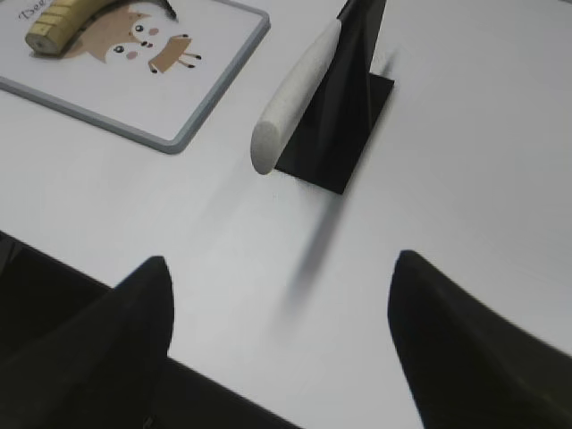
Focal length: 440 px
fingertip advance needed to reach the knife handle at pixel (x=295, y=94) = 17 centimetres
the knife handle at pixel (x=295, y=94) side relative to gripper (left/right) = right
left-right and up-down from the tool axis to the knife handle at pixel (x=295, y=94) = 1 centimetre right, then 2 centimetres up
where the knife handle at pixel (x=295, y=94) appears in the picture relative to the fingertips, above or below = above
